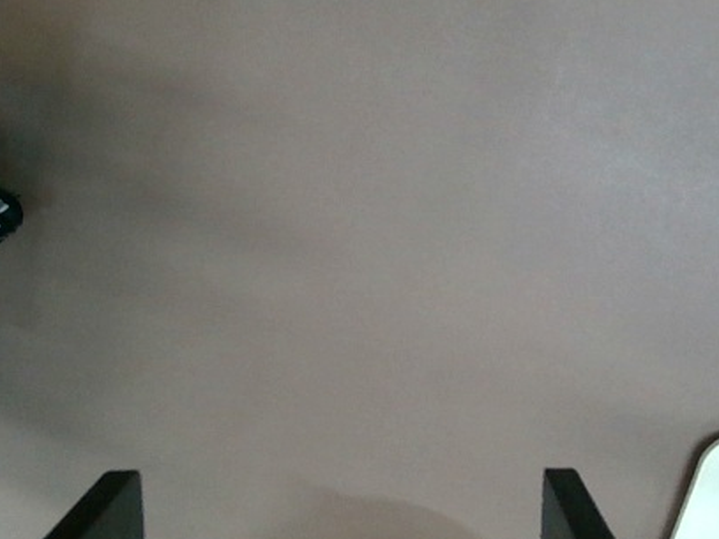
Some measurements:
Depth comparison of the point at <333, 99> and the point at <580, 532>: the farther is the point at <333, 99>.
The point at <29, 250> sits 56.4 cm from the camera.
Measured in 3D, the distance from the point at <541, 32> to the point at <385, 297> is 23.0 cm.
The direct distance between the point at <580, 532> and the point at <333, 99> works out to 43.3 cm.
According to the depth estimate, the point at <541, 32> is 48.0 cm from the camera.
